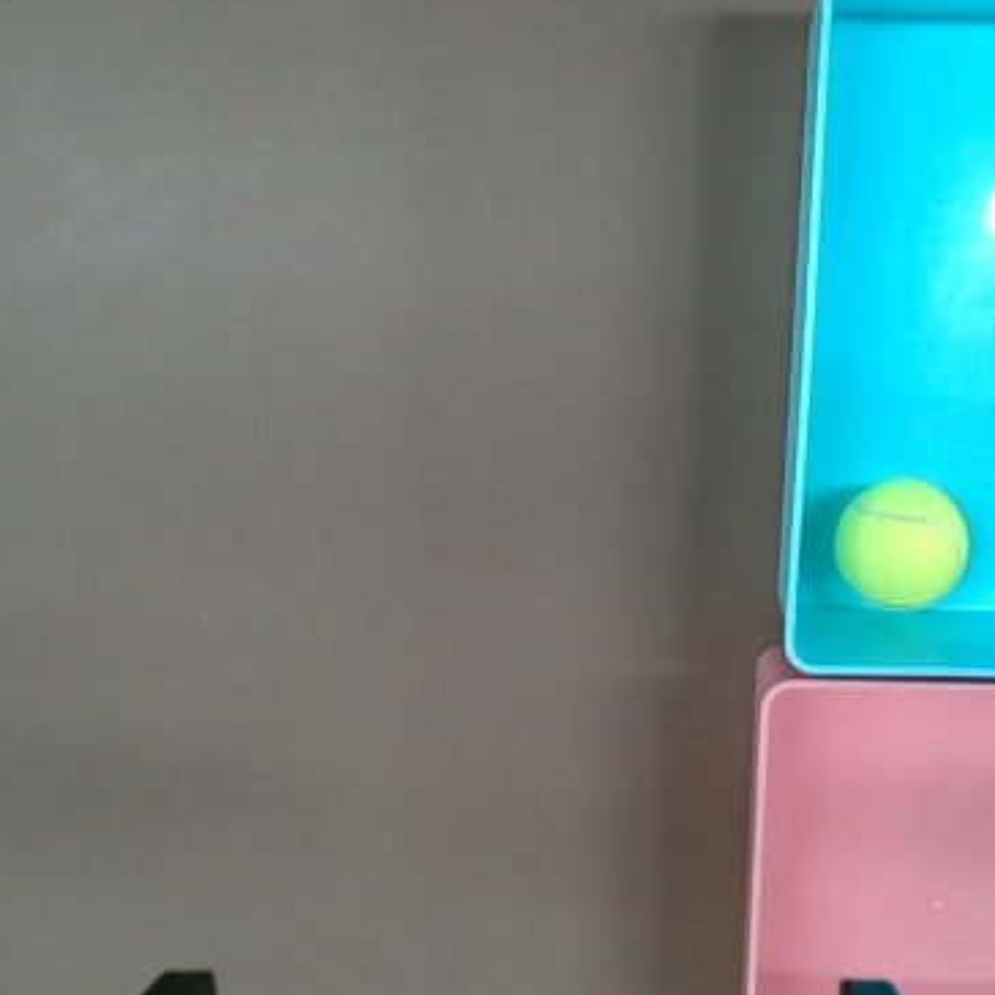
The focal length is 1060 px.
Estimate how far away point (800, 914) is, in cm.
62.0
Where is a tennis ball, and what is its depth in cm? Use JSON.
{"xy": [900, 532], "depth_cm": 51.5}
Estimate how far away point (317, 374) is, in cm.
55.6
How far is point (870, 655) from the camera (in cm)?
50.2
